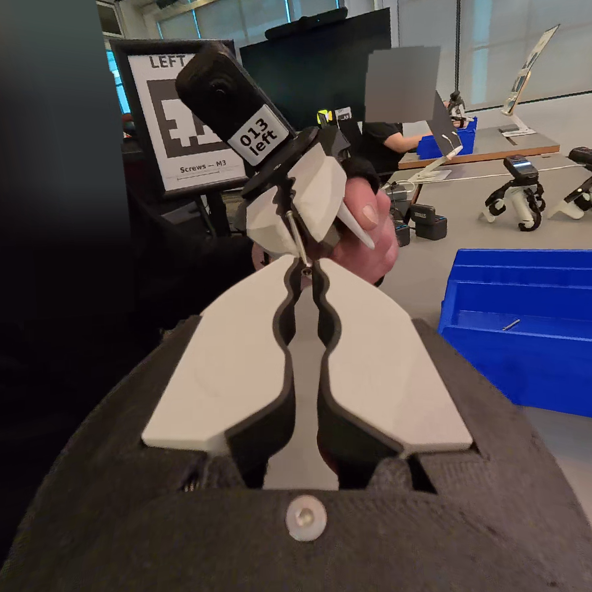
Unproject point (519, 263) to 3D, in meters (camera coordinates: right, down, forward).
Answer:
(0.320, -0.048, 0.474)

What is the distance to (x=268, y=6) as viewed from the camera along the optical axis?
14.768 feet

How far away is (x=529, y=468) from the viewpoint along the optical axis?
2.40 inches

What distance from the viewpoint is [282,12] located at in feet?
14.688

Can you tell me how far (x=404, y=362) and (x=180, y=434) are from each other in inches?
2.03

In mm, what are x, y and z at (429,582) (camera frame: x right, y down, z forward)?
(18, 37, 46)

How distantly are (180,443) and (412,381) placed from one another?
0.165ft

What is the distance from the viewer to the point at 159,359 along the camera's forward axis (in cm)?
8.4

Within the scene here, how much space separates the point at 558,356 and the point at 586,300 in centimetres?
21.2

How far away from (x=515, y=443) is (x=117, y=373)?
383 mm

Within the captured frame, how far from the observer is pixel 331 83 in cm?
354.8

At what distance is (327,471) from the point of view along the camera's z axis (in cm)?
34.1

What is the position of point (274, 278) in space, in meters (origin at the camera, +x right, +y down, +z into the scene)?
(-0.007, -0.006, 0.112)

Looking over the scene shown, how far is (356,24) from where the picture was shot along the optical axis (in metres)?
3.232

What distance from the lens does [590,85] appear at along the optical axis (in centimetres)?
378.0

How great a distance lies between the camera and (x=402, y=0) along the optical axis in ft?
13.160

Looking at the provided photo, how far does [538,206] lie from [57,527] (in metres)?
1.064
